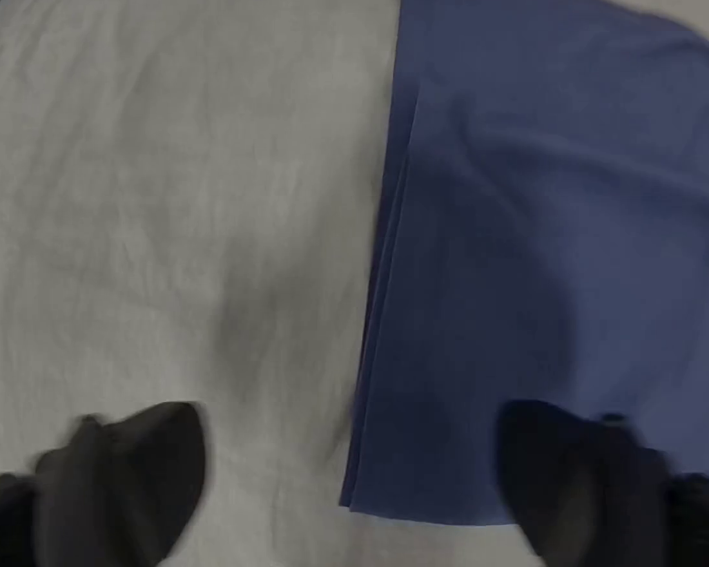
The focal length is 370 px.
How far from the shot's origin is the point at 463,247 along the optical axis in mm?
147

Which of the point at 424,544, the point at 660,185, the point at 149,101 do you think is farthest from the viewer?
the point at 149,101

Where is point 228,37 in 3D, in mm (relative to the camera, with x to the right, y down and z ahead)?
(-81, -154, 186)

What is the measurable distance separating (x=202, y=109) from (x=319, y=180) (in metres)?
0.09

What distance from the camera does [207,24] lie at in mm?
192

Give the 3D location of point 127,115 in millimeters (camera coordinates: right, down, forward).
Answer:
(-141, -100, 180)

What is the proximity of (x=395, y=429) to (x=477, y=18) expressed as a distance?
0.23 m

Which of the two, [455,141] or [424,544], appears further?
[455,141]

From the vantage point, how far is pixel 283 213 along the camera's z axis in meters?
0.16

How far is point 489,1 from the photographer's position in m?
0.18

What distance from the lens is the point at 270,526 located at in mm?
128

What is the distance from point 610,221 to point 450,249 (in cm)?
8.2

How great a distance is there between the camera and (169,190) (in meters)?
0.16

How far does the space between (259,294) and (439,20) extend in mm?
187

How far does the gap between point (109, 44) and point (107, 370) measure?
0.25 meters

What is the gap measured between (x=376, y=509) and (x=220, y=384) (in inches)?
3.17

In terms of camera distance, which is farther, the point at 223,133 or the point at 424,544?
the point at 223,133

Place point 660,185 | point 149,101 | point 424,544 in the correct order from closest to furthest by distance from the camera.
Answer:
point 424,544 < point 660,185 < point 149,101

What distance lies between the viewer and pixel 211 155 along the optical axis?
16.7 cm

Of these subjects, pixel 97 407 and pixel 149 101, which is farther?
pixel 149 101

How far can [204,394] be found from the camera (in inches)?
5.58

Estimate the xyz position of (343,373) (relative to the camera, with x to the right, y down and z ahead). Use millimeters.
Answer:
(-4, 35, 141)

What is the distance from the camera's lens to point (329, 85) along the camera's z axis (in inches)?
6.70
